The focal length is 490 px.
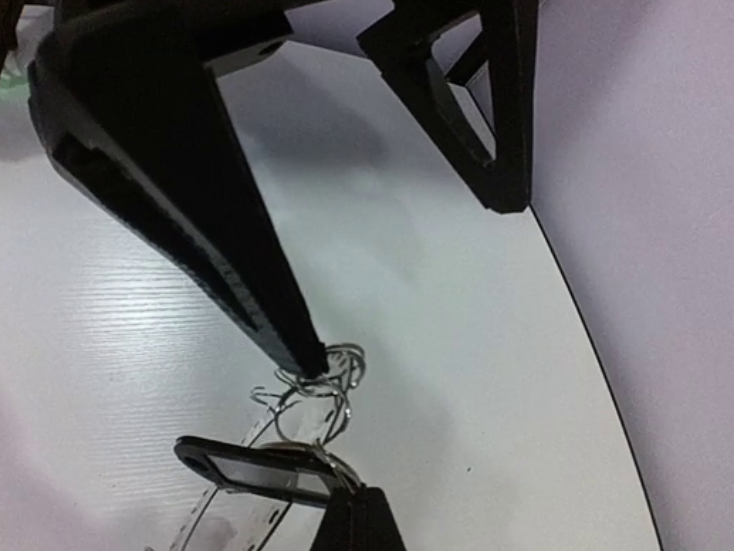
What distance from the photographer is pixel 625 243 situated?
2.007 feet

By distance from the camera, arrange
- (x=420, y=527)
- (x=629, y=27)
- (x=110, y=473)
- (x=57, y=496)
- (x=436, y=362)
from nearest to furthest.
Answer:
(x=57, y=496) < (x=110, y=473) < (x=420, y=527) < (x=436, y=362) < (x=629, y=27)

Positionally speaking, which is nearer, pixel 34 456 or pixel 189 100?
pixel 189 100

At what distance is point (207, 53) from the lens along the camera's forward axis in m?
0.106

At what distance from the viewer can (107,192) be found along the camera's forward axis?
0.096 m

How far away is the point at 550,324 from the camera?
1.946 feet

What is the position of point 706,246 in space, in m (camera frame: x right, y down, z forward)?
(0.426, -0.033, 0.508)

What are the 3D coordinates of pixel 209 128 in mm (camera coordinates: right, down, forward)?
(-23, -21, 67)

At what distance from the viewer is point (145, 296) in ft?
1.153

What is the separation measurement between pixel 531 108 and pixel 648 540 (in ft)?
2.065

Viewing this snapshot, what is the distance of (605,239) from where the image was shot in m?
0.639

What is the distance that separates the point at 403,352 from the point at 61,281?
306mm

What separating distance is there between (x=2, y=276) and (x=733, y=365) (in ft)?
2.477

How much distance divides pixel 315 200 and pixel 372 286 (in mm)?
106

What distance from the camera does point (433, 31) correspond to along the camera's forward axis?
4.99 inches

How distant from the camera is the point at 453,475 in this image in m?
0.412

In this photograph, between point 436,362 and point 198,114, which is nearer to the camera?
point 198,114
